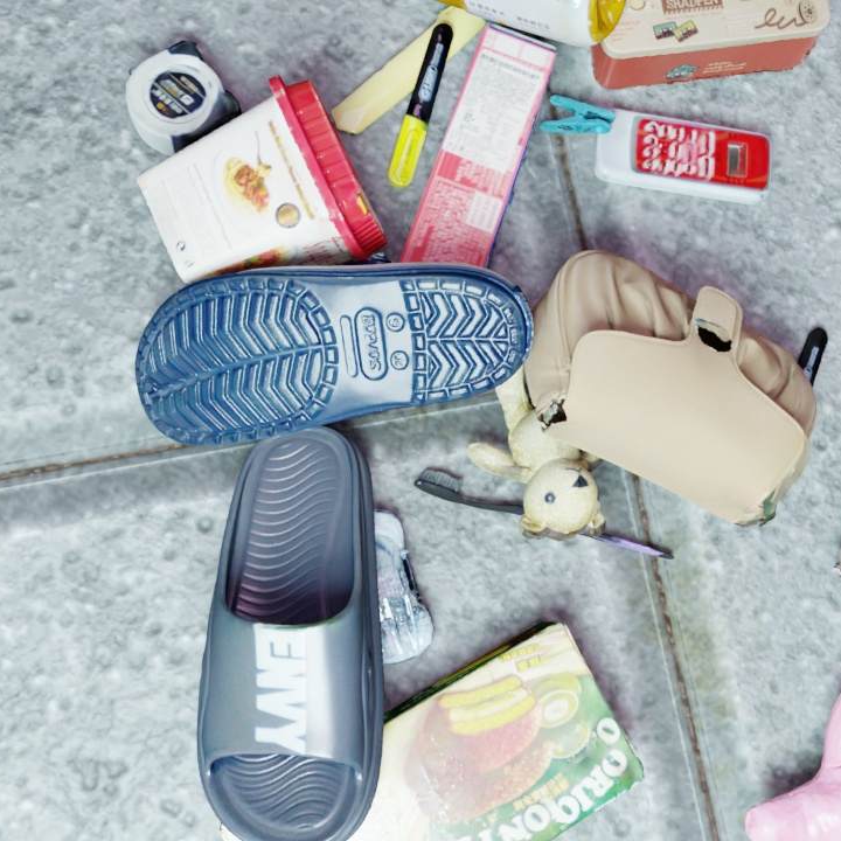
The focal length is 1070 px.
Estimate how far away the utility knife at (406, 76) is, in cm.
77.3
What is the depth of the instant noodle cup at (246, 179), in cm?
69.2
